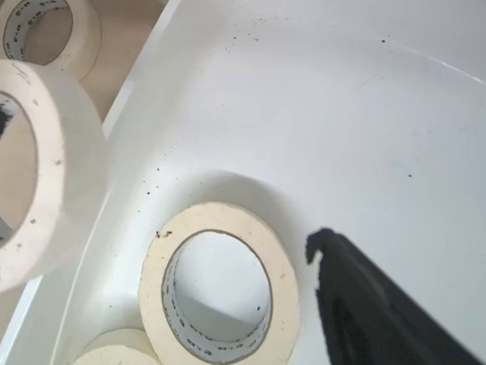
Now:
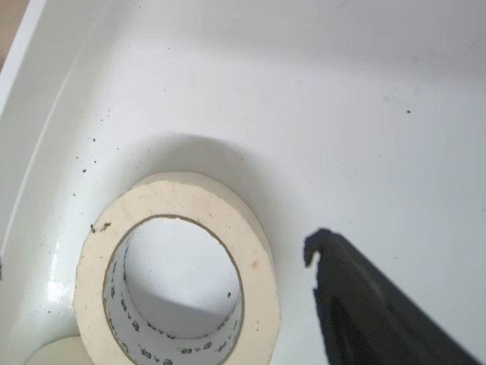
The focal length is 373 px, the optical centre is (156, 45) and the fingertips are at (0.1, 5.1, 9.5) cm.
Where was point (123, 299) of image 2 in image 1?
[173, 300]
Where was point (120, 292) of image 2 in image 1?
[171, 293]
